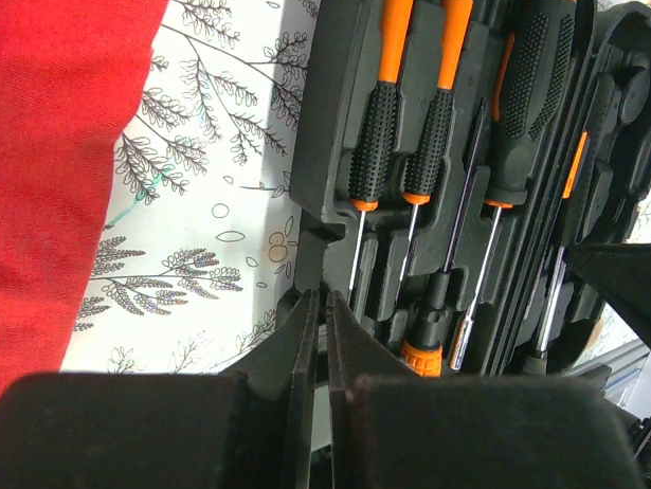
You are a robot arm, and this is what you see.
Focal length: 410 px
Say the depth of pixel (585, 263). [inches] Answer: approximately 10.2 inches
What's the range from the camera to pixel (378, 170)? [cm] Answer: approximately 15.0 centimeters
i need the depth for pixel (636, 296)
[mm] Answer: approximately 240 millimeters
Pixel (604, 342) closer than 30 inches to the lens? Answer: yes
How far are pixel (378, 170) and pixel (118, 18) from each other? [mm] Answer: approximately 90 millimeters
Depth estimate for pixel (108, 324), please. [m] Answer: approximately 0.140 meters
